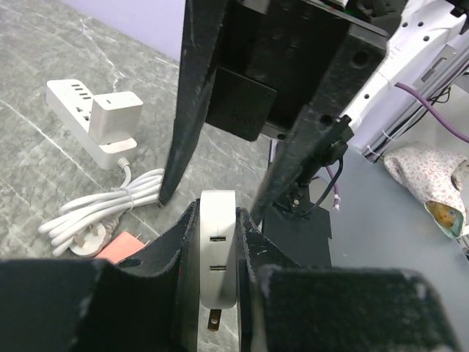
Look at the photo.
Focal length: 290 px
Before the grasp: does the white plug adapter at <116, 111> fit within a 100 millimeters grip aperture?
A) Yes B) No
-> A)
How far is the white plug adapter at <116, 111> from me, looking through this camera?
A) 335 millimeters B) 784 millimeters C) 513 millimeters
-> A)
